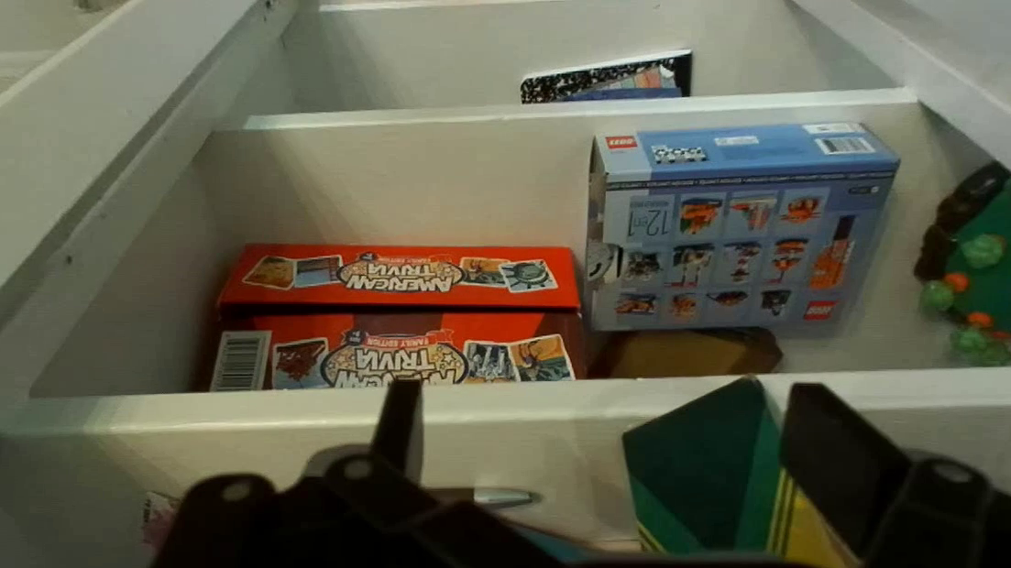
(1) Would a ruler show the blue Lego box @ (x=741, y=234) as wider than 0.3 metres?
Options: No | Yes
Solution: No
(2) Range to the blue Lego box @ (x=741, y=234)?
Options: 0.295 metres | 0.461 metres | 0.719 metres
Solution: 0.461 metres
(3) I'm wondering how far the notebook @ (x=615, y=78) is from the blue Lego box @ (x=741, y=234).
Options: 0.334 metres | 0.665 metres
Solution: 0.334 metres
